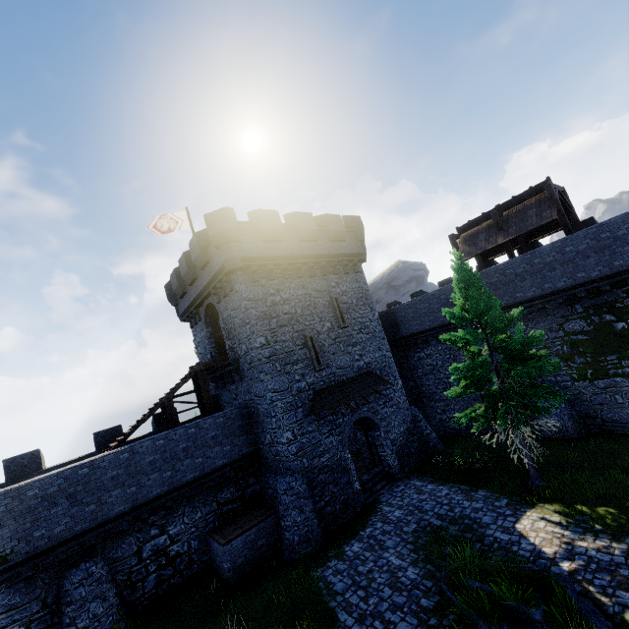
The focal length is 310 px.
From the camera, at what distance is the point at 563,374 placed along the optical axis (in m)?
18.0

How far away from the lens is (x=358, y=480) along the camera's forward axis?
17.1 m

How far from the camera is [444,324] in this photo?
891 inches

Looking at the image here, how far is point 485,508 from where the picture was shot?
13.0m

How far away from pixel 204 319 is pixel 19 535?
42.4 feet

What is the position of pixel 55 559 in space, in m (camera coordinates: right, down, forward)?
(-10.20, 9.65, 12.38)

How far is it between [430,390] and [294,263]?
15078mm

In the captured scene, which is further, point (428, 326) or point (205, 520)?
point (428, 326)

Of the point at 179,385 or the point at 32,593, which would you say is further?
the point at 179,385

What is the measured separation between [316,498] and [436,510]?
5.47 m

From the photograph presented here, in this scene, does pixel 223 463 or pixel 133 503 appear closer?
pixel 133 503

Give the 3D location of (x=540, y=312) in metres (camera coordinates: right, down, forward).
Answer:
(13.18, -0.14, 18.38)

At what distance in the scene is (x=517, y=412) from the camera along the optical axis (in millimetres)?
12562

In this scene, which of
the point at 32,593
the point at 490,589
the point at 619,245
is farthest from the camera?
the point at 619,245

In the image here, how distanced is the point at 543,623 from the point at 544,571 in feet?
12.9

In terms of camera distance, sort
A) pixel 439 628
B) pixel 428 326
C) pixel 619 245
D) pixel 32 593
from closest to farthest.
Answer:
pixel 439 628
pixel 32 593
pixel 619 245
pixel 428 326

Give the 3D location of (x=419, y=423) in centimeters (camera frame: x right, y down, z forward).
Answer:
(701, 727, 2106)

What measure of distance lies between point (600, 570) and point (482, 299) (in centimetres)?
910

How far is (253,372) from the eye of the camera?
17.0 m

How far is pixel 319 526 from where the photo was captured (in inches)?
574

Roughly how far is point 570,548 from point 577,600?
158 inches

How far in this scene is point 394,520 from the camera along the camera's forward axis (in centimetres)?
1419

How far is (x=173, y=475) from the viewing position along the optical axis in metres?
15.0
